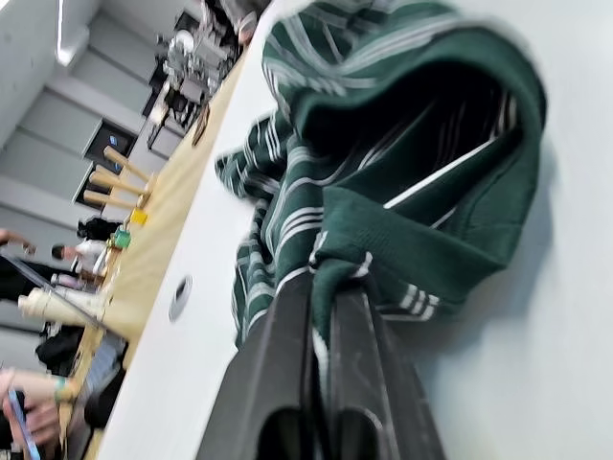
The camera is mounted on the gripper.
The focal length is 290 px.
Taking 7 in as the threshold, is the spot at (347, 290) beyond it from the camera? Return a boolean.
=> False
Which of the spot at (291, 328) and the spot at (480, 157) is at the front, depth-wise?
=> The spot at (291, 328)
Quick one: depth of the spot at (367, 266)? A rough figure will do.
=> 3 in
Does the spot at (314, 113) or the spot at (396, 308) sit farther from the camera?
=> The spot at (314, 113)
If I'm looking through this camera, how far away is the spot at (327, 332)? A rough figure will do.
=> 3 in
